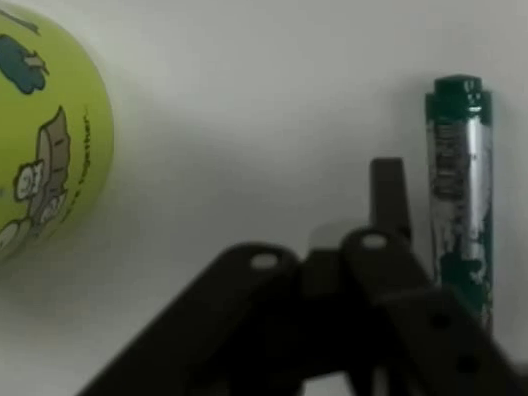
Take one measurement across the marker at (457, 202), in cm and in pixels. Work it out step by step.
Real size ~ 1.8 cm
Endpoints: (429, 202), (492, 202)
Size in the image = 492 - 429 = 63 px
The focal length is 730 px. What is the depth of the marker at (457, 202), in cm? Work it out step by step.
Depth = focal length * real size / size in the image = 730 * 1.8 / 63 = 20.9 cm
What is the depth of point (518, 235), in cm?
22.9
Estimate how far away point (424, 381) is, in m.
0.086
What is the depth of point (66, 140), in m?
0.206
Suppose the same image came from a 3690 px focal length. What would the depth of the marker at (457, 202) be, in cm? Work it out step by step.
Depth = focal length * real size / size in the image = 3690 * 1.8 / 63 = 105.4 cm
